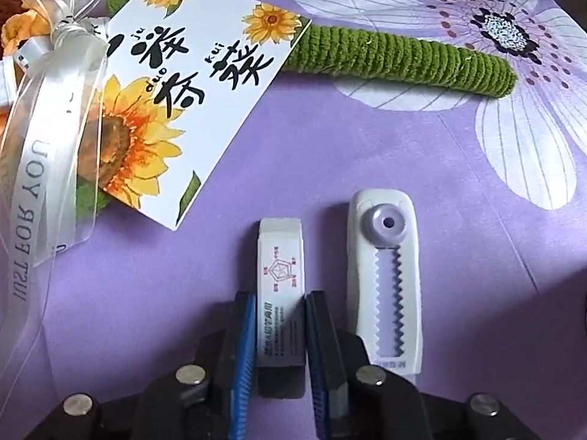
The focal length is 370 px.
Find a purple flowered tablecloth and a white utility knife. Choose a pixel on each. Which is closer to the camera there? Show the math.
Purple flowered tablecloth: pixel (404, 154), depth ~ 15.6 cm
White utility knife: pixel (384, 275), depth ~ 12.1 cm
Compare the depths: 12.1 < 15.6
Closer to the camera: white utility knife
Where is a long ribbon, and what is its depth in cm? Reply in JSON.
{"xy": [22, 239], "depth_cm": 10.9}
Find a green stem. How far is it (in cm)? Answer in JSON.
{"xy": [404, 57], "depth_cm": 15.5}
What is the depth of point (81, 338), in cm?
12.4
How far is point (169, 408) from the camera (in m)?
0.07
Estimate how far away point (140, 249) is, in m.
0.14
